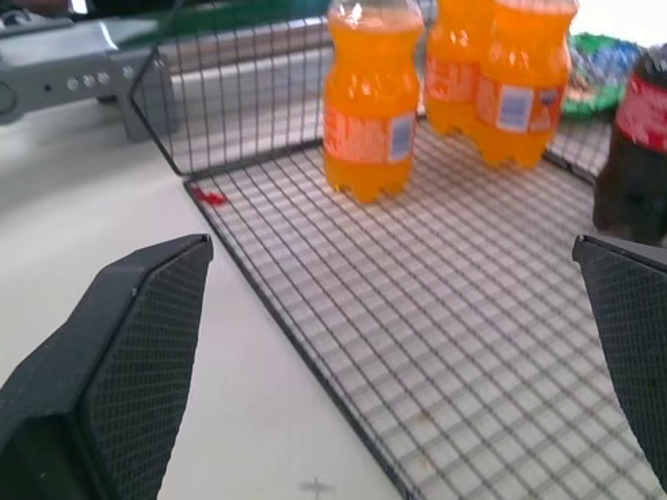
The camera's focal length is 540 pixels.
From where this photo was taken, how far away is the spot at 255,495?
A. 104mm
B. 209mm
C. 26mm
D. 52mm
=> B
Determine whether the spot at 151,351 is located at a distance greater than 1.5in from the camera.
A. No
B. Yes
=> B
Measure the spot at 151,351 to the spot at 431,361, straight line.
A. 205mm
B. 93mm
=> A
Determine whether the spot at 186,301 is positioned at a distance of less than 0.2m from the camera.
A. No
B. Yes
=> B
